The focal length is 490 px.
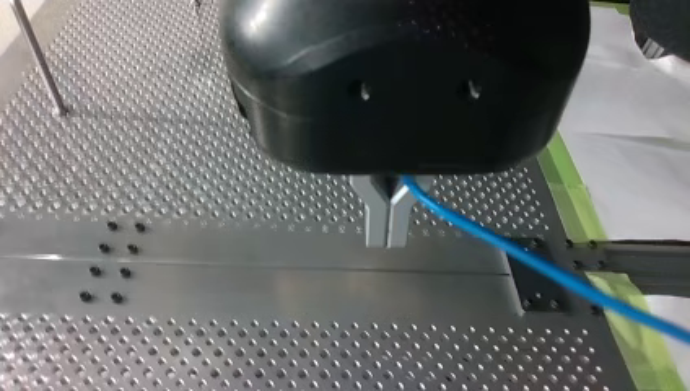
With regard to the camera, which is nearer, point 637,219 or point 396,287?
point 396,287

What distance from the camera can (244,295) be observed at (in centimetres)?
51.2

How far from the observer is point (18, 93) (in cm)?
69.1

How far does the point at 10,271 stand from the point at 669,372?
2.209 feet

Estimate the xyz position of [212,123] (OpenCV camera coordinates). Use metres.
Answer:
(-0.192, -0.122, 0.686)

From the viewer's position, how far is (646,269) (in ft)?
1.941

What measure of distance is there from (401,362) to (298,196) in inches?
9.42

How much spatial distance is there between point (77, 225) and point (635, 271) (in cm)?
64.3

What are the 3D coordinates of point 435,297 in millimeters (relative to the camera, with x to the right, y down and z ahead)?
(91, 92, 530)

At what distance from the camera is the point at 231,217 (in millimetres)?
578

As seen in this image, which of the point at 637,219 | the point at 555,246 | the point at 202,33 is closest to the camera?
the point at 555,246

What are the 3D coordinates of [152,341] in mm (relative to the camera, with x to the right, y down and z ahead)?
(-188, 124, 471)

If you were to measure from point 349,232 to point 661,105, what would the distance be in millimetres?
608

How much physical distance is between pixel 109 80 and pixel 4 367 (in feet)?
1.440

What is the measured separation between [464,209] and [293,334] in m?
0.269

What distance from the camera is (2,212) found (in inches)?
21.83

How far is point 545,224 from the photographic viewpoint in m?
0.613

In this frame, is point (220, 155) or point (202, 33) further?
point (202, 33)

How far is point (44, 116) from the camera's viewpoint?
665mm

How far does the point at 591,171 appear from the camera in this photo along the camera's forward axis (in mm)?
686

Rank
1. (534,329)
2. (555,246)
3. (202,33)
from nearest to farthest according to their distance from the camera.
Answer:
1. (534,329)
2. (555,246)
3. (202,33)

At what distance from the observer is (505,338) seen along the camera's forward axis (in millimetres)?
506

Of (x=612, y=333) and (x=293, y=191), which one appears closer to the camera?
(x=612, y=333)
